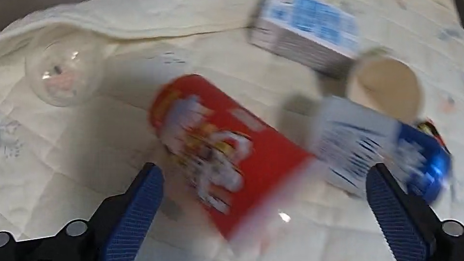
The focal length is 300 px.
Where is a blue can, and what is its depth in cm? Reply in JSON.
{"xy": [427, 162], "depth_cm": 18.1}
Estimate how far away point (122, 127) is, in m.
0.220
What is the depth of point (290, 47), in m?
0.291
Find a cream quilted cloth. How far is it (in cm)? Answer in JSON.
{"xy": [117, 162], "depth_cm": 20.4}
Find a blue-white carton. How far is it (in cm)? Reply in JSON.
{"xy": [306, 26], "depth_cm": 28.2}
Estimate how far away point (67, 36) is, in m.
0.243
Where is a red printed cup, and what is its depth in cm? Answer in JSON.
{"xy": [222, 145], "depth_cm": 16.7}
